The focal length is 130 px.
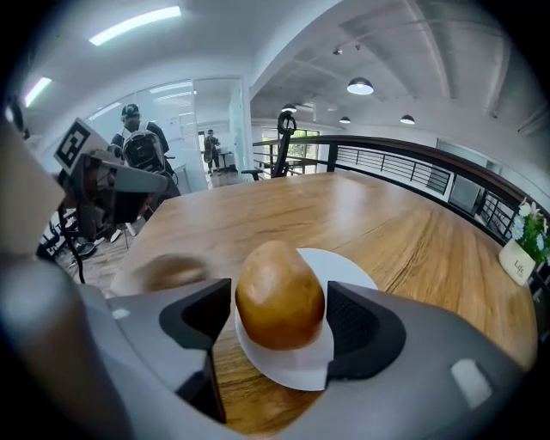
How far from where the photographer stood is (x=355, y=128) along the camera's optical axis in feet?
13.322

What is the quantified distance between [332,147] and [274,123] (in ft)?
13.704

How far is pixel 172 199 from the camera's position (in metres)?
0.414

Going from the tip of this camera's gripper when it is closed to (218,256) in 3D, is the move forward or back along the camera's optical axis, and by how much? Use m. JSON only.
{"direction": "forward", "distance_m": 0.080}

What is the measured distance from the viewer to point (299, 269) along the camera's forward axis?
8.1 centimetres

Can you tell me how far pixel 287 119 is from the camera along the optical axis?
32.66 inches

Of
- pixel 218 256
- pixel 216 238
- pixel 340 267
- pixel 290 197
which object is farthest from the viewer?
pixel 290 197

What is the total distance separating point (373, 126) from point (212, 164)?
5.832 m

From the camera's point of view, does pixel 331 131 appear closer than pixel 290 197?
No

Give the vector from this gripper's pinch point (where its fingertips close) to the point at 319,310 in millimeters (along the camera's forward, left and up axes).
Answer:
(-37, -34, -5)

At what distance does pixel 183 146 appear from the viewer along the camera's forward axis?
194.5 centimetres

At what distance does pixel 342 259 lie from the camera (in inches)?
6.20

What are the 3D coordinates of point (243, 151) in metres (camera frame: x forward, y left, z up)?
(2.543, 0.685, 1.426)

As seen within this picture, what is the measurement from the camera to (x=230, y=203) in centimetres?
35.1

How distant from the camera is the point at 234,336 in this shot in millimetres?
96

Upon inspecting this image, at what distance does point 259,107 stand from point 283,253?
5097mm

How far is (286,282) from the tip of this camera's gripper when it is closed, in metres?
0.039

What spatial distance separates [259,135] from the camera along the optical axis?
405.9 centimetres

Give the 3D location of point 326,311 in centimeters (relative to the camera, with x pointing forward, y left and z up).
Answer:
(7.6, -3.6, -6.5)

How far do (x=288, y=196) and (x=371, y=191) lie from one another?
32.1cm

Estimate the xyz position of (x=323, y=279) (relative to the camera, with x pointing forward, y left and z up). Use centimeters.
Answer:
(14.0, -5.6, -7.2)

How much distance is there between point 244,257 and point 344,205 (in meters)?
0.274

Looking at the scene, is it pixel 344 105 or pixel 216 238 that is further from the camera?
pixel 344 105

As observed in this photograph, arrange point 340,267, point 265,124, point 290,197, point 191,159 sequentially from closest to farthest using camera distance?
point 340,267
point 290,197
point 191,159
point 265,124

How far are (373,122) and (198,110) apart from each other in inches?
229.64

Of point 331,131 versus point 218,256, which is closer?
point 218,256

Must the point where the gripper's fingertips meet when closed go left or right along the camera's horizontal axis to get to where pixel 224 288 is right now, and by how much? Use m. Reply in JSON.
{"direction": "left", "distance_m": 0.026}
